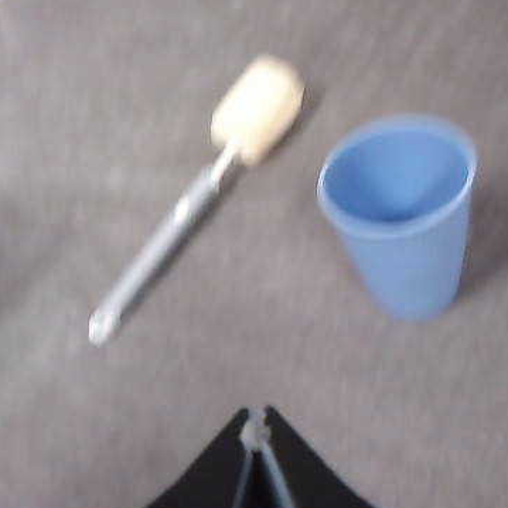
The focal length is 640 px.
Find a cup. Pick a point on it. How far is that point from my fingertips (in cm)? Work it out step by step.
Where the fingertips would meet: pixel (256, 423), depth ~ 13.4 cm
Cup: pixel (395, 183), depth ~ 38.0 cm
Forward = object depth - fingertip depth = 38.0 - 13.4 = 24.6 cm
Right of the fingertips ~ 8.2 cm
Down from the fingertips ~ -9.6 cm
Total distance = sqrt(forward**2 + right**2 + down**2) = sqrt(24.6**2 + 8.2**2 + (-9.6)**2) = 27.7 cm
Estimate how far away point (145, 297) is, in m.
0.49
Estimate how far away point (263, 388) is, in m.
0.41
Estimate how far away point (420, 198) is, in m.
0.38
